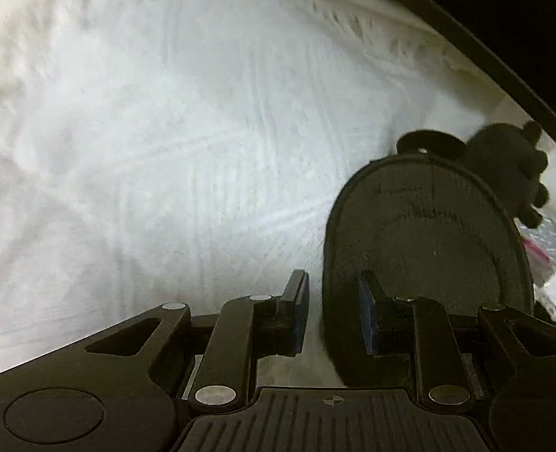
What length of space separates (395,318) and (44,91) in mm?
177

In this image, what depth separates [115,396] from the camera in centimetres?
6.3

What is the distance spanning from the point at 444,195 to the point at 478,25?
168 millimetres

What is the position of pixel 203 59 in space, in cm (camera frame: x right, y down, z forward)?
(-4.0, -8.4, 18.9)

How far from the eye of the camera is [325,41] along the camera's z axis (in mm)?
229

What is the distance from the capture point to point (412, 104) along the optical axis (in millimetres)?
281

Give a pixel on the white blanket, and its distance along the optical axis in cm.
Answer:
[119,132], 16.5 cm

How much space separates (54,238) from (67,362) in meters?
0.083

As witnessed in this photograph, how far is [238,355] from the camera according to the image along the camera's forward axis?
0.258ft

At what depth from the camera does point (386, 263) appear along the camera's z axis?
0.551ft

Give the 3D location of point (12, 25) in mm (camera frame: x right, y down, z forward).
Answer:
(-151, -103, 162)

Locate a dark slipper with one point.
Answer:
(429,238)

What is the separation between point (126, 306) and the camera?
0.141 meters

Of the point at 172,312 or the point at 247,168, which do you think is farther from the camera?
the point at 247,168

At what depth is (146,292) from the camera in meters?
0.147

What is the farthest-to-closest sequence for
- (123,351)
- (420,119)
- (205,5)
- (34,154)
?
(420,119) → (205,5) → (34,154) → (123,351)

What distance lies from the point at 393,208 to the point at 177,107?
0.365 ft

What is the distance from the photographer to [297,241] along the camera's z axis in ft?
0.590

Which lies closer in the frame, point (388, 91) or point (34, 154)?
point (34, 154)
